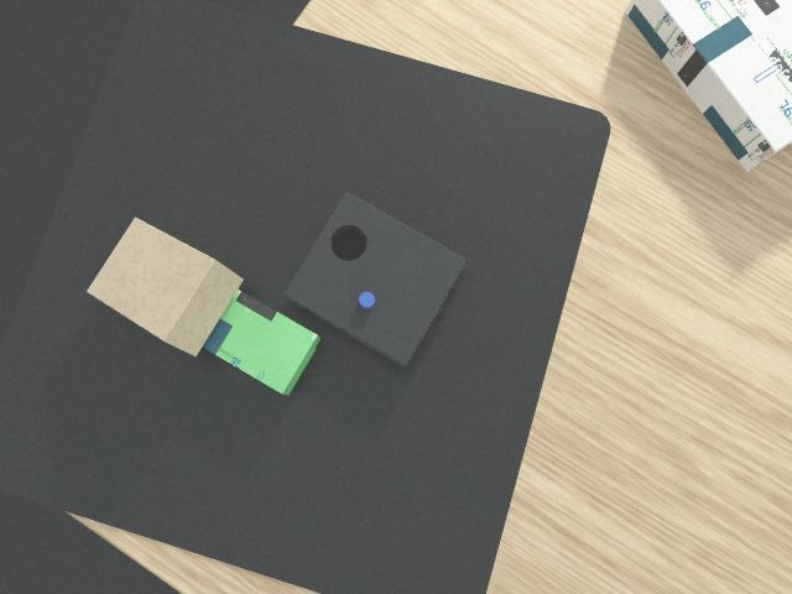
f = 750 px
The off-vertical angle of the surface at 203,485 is 90°.
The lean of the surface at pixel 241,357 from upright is 90°.
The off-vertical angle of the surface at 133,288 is 66°.
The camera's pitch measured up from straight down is 10°.
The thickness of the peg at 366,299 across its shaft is 1 centimetre.
